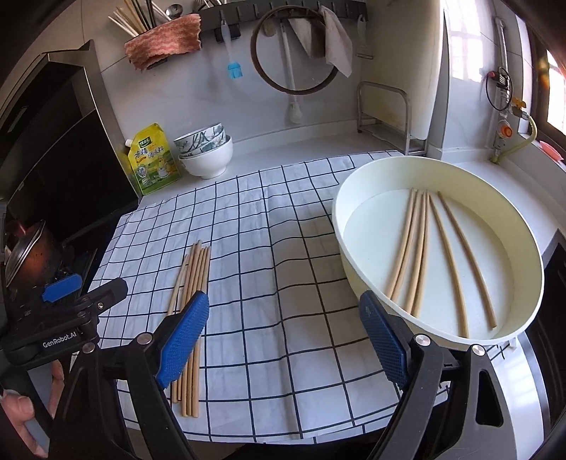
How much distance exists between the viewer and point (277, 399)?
0.546ft

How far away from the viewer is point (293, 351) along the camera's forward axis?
19.4 centimetres

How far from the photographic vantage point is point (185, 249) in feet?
1.084

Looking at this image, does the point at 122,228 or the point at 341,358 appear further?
the point at 122,228

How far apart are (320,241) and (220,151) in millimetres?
307

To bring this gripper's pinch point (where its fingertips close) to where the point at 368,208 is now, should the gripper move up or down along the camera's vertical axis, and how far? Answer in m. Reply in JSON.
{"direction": "up", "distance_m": 0.085}

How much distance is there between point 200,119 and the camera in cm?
47.7

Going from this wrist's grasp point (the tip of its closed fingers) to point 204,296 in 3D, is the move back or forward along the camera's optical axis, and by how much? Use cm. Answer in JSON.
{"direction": "back", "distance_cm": 2.2}

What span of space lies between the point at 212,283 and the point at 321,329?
15.5 cm

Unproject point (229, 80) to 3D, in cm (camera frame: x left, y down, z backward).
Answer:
(13.9, -40.6, -42.6)

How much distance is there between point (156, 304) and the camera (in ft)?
0.864

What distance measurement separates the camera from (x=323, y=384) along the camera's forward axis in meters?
0.166

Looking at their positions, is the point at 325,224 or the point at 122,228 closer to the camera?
the point at 325,224

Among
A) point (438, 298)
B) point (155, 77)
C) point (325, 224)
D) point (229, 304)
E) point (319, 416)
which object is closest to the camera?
point (319, 416)

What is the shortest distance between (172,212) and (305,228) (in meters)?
0.285

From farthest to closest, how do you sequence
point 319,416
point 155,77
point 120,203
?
point 120,203 → point 155,77 → point 319,416

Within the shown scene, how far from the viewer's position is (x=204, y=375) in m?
0.190

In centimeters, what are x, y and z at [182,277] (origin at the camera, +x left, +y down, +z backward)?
(15.0, 5.2, -29.1)

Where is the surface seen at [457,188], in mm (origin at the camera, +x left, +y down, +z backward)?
(-287, -88, -267)

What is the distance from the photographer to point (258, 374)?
18.7 cm

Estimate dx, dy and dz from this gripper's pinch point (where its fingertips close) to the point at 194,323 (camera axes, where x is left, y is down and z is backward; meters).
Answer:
(0.044, 0.002, 0.038)

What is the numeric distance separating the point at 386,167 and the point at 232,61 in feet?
1.326

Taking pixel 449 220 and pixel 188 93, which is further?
pixel 188 93

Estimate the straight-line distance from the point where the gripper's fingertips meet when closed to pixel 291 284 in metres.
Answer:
0.123

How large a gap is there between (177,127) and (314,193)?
41.4 cm

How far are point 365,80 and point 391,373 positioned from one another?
0.656 metres

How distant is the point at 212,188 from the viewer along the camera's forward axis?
430 mm
